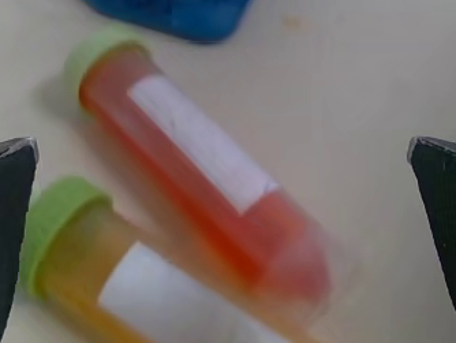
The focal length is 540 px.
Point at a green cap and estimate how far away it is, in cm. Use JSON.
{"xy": [115, 38], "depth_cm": 18.5}
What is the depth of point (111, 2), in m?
0.242
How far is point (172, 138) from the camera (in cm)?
16.3
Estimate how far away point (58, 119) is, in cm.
20.0
